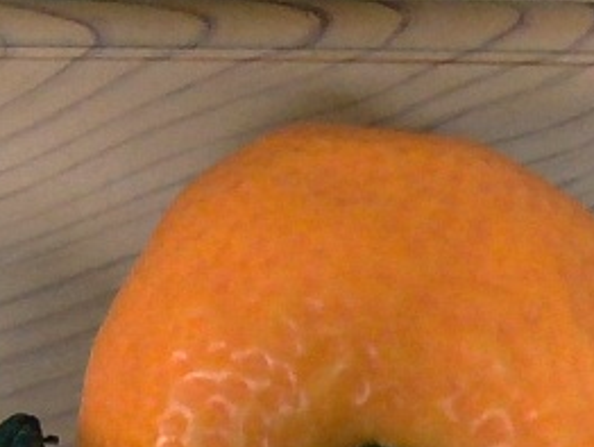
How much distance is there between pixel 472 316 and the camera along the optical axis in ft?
0.28

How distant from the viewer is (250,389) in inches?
3.37

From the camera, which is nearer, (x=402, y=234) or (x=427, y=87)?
(x=402, y=234)

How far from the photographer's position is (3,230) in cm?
15.4

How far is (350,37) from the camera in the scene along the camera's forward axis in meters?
0.15

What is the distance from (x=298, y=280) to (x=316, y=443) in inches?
0.63

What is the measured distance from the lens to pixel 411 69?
0.499 feet

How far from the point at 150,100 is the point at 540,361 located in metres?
0.09

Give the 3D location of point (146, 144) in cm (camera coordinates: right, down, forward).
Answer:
(-2.5, -1.3, 15.3)

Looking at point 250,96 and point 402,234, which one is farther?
point 250,96

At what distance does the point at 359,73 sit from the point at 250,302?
0.239 feet

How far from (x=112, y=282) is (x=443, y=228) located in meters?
0.08

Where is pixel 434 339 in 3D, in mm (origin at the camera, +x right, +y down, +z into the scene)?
(13, 11, 84)

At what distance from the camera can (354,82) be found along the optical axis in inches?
5.99

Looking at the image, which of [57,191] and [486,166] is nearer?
[486,166]

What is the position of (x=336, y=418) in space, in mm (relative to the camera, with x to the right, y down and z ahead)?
(4, 18, 83)

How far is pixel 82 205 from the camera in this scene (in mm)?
153

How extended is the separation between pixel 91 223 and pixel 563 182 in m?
0.08

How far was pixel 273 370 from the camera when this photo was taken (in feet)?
0.28

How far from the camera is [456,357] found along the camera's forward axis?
0.08 metres
